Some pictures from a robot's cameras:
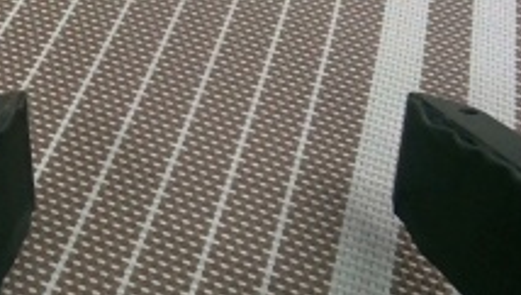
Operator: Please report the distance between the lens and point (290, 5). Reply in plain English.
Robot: Along the camera's viewing axis, point (290, 5) is 5.5 inches out.
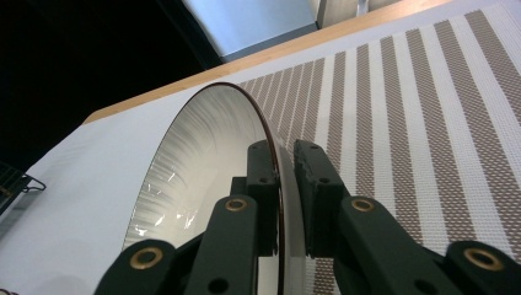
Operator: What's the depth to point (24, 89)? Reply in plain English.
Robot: Seen from the camera, point (24, 89) lies at a depth of 42.5 inches.
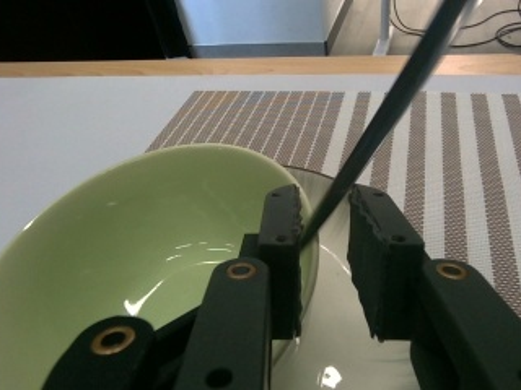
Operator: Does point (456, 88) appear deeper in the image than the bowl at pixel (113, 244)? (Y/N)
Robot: Y
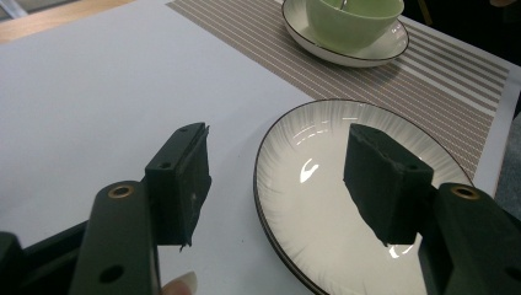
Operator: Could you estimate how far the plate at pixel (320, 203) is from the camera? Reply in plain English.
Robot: The distance from the camera to the plate at pixel (320, 203) is 8.7 inches.
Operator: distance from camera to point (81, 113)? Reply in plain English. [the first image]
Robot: The camera sees point (81, 113) at a depth of 4.5 inches.
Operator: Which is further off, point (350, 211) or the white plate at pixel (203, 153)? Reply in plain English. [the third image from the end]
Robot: Comparing how far point (350, 211) and the white plate at pixel (203, 153) are from the camera, the farther is the white plate at pixel (203, 153).
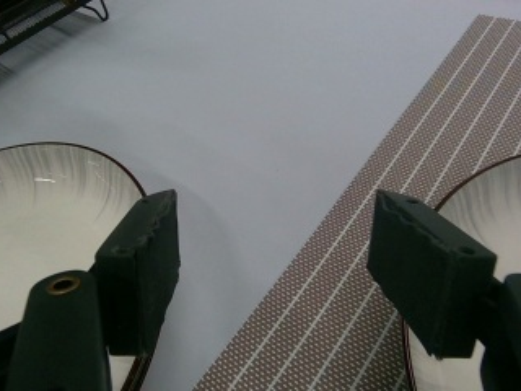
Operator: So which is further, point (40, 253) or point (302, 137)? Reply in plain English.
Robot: For point (40, 253) versus point (302, 137), the deeper object is point (302, 137).
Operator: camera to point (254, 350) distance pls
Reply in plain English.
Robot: From the lens, point (254, 350) is about 6.0 inches away.
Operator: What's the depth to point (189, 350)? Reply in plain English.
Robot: From the viewpoint of this photo, point (189, 350) is 6.1 inches away.
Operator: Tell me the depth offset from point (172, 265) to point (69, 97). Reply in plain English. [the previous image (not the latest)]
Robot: The additional distance from the camera to point (69, 97), beyond point (172, 265), is 3.0 inches.
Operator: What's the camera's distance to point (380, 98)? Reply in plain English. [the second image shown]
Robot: From the lens, point (380, 98) is about 8.5 inches away.
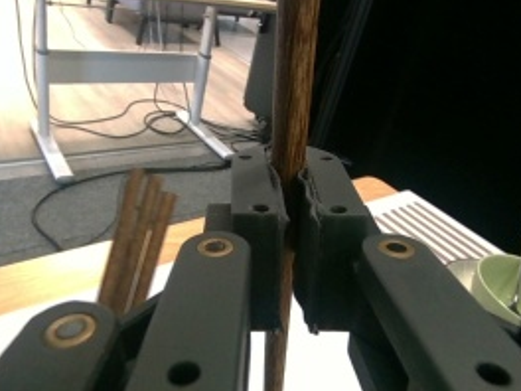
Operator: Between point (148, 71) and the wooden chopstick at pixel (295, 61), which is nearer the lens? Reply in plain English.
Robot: In the depth comparison of the wooden chopstick at pixel (295, 61) and point (148, 71), the closer one is the wooden chopstick at pixel (295, 61).
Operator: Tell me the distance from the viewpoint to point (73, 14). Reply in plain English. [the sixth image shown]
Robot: Along the camera's viewing axis, point (73, 14) is 139.5 inches out.
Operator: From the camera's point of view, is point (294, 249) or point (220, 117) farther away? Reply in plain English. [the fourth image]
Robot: Measured from the camera, the farther of point (220, 117) and point (294, 249) is point (220, 117).
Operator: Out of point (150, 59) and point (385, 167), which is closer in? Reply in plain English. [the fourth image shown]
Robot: Out of point (150, 59) and point (385, 167), closest to the camera is point (385, 167).
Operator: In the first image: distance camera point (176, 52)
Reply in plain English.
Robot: Seen from the camera, point (176, 52) lies at a depth of 5.0 inches.
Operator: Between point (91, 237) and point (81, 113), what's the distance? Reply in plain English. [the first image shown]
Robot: Going straight from point (91, 237) to point (81, 113) covers 1.1 inches.
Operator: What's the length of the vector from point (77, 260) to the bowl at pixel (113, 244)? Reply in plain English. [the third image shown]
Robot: The actual distance between point (77, 260) and the bowl at pixel (113, 244) is close to 0.6 inches.
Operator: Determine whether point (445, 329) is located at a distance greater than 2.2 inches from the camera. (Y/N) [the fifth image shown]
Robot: Y
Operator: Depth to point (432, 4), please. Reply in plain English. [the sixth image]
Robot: The distance between the lens and point (432, 4) is 56.8 inches.
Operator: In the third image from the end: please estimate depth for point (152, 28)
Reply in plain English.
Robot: The distance between the lens and point (152, 28) is 13.9 inches.
